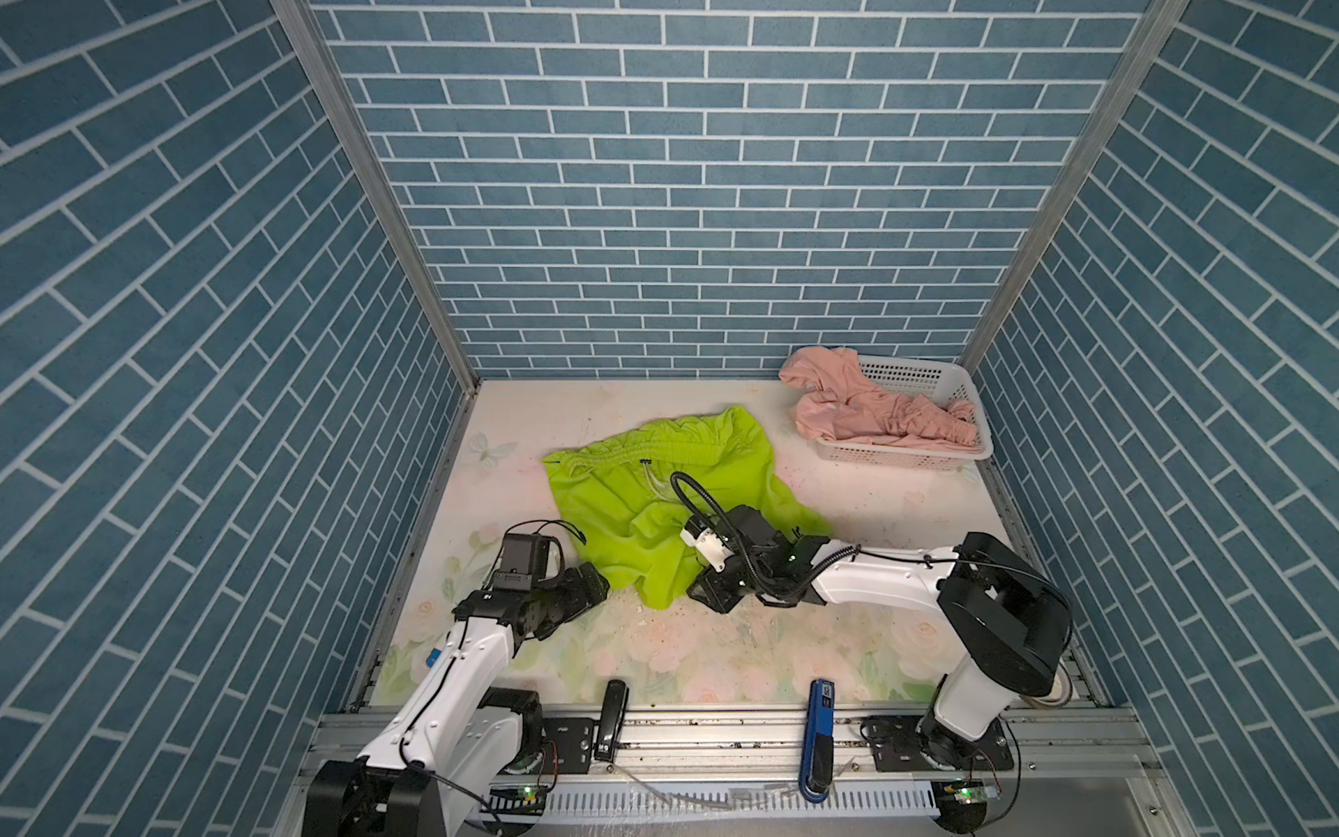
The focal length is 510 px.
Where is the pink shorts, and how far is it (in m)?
(831, 399), 1.102 m
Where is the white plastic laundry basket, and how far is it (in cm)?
(948, 381), 114.9 cm
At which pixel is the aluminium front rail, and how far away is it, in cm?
(718, 744), 76.8 cm
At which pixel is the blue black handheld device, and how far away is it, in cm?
(817, 755), 72.2 cm
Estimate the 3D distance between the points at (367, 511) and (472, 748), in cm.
51.0
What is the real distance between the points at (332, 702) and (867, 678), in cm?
84.6
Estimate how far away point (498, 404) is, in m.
1.21
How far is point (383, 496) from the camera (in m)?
0.94
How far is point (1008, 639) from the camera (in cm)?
45.7
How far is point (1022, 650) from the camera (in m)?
0.46
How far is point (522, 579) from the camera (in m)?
0.67
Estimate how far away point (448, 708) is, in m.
0.48
